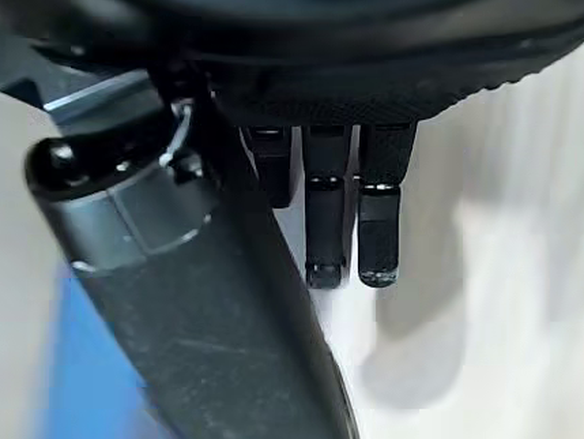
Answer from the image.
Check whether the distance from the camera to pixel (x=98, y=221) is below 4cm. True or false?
False

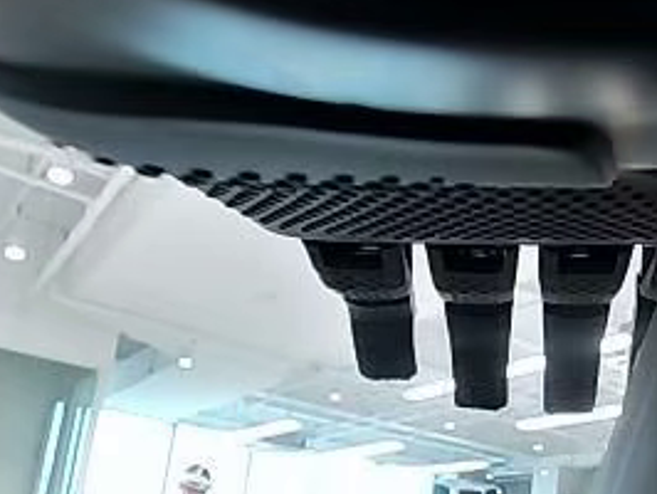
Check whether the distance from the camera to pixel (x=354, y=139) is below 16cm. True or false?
True

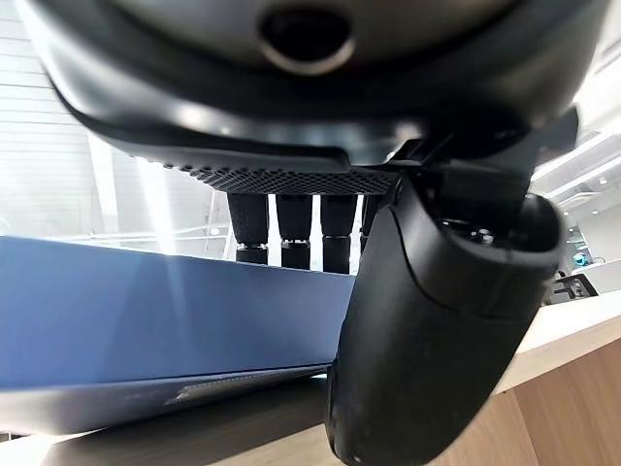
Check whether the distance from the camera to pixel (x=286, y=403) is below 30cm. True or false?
True

